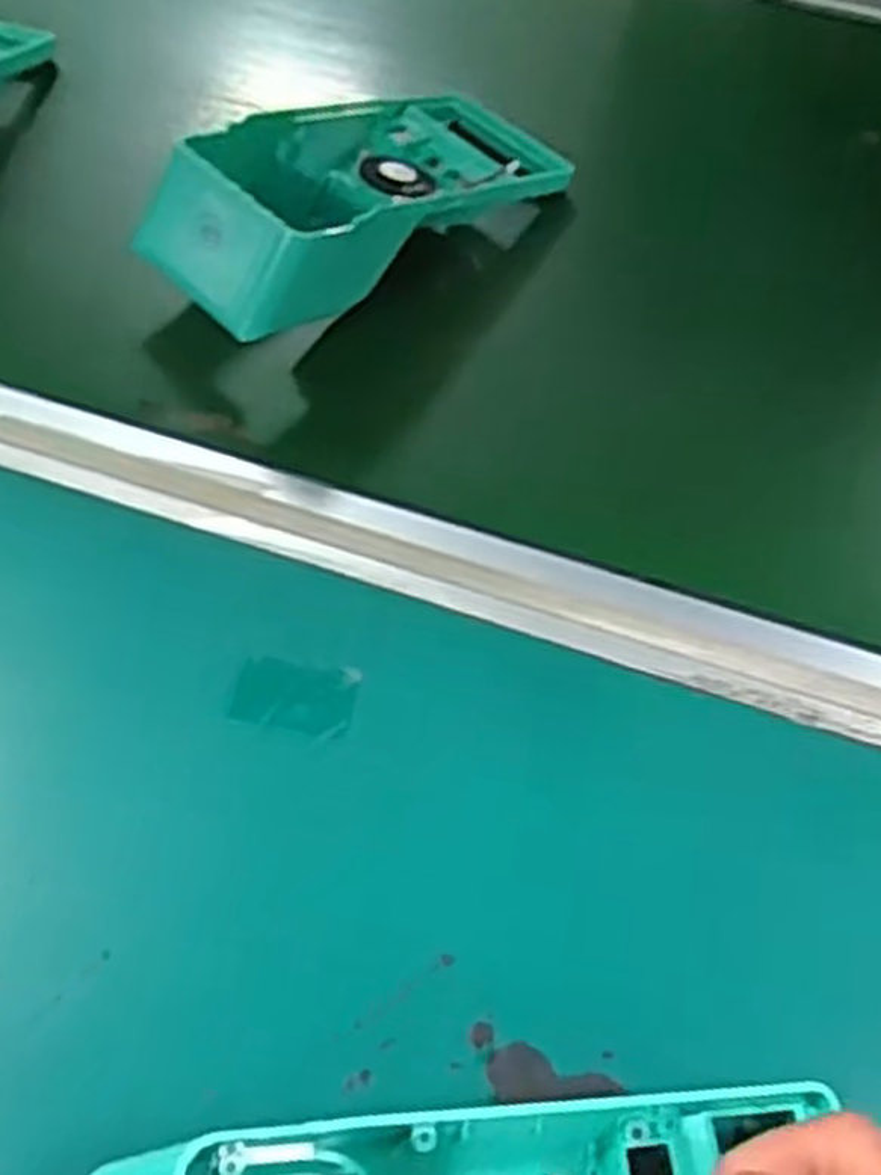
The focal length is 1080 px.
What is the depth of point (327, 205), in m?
0.43
